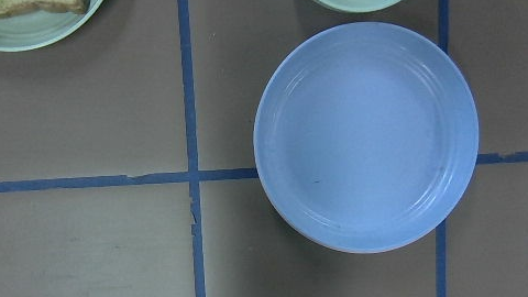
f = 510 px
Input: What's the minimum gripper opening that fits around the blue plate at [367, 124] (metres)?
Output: 0.202 meters.
